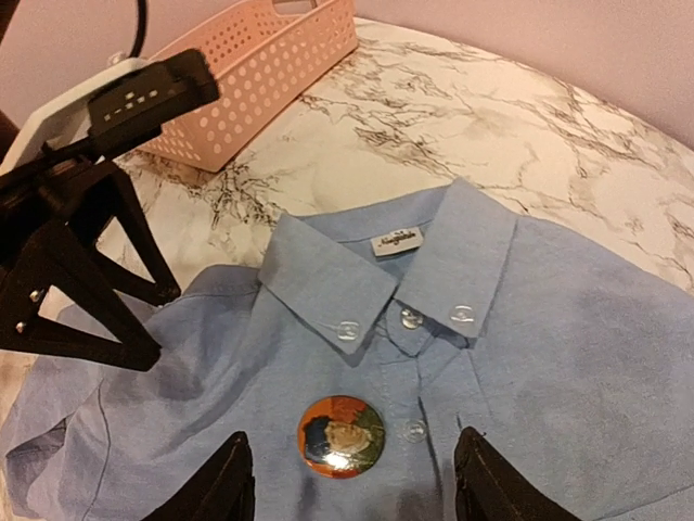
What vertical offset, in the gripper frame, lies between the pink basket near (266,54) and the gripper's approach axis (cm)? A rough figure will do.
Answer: Up 13 cm
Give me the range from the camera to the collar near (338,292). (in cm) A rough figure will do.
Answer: 20 cm
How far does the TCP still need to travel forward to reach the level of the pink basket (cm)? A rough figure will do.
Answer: 30 cm
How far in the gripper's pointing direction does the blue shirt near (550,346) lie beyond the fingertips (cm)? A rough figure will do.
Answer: 6 cm
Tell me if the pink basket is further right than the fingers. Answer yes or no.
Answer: No
